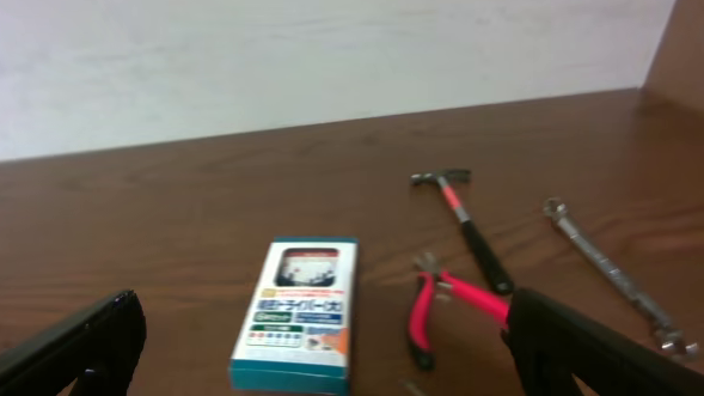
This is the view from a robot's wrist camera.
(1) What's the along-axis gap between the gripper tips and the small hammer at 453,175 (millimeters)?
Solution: 337 mm.
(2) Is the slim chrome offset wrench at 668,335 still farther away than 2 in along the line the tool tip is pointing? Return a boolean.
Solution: True
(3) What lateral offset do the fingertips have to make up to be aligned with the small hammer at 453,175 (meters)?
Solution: Right 0.153 m.
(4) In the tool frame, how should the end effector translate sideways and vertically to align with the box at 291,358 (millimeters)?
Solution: Left 18 mm / down 138 mm.
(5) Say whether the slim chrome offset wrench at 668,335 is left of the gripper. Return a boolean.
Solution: False
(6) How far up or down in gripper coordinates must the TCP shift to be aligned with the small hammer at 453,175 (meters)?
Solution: Down 0.110 m.
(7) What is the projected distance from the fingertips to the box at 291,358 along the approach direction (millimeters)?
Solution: 107 mm.
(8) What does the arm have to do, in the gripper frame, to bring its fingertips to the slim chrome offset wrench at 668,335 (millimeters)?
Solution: Right 233 mm / down 131 mm / forward 120 mm.
